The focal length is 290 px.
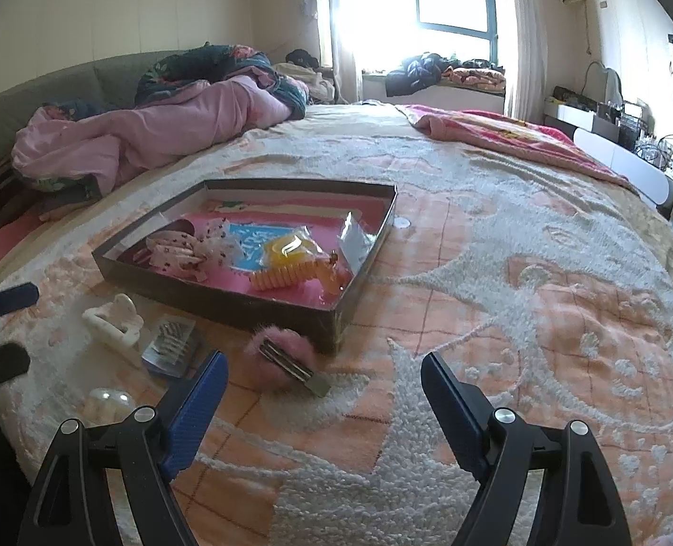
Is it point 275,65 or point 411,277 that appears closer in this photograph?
point 411,277

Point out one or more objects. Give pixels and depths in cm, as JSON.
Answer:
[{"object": "yellow packet", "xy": [292, 249], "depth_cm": 23.0}, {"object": "spotted bow", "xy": [181, 251], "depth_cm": 23.5}]

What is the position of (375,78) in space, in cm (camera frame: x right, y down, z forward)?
(39.5, -186.1, 231.7)

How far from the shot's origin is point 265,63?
1.057 metres

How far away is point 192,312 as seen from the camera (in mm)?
218

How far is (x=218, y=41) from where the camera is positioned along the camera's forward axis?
1.731 meters

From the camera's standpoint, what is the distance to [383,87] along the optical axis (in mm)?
2342

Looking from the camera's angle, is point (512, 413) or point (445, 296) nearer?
point (512, 413)

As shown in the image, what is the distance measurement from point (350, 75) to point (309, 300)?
2680 mm

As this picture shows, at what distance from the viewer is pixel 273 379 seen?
0.147m

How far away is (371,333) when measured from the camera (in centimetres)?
19.8

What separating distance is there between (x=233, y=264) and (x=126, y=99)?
1487 mm

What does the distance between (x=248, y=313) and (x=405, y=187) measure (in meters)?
0.337

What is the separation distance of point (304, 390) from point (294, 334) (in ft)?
0.105

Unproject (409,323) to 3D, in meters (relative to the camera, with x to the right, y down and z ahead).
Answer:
(0.053, 0.036, 0.205)

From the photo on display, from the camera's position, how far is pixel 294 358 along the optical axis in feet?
0.499

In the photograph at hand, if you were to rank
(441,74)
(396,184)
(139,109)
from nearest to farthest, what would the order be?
(396,184), (139,109), (441,74)

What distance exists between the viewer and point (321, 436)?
0.432 feet
